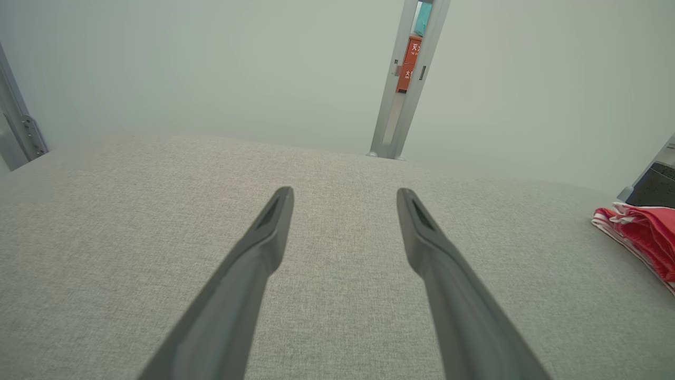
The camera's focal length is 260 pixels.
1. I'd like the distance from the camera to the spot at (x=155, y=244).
I'd estimate 23.1 centimetres.
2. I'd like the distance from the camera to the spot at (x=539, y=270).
I'd estimate 27.5 centimetres.
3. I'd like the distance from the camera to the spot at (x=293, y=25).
I'd estimate 59.5 centimetres.
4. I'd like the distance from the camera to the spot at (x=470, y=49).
I'd estimate 63.3 centimetres.
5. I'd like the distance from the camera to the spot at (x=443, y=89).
I'd estimate 68.6 centimetres.
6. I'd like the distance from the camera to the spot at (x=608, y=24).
I'd estimate 60.9 centimetres.
